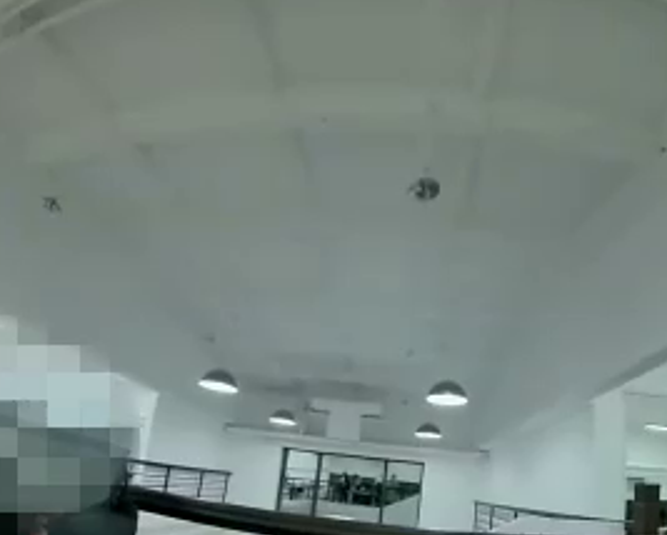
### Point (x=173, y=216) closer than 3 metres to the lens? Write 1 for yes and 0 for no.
0

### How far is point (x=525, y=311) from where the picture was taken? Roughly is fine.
approximately 4.1 metres

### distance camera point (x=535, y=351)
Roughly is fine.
approximately 4.2 metres

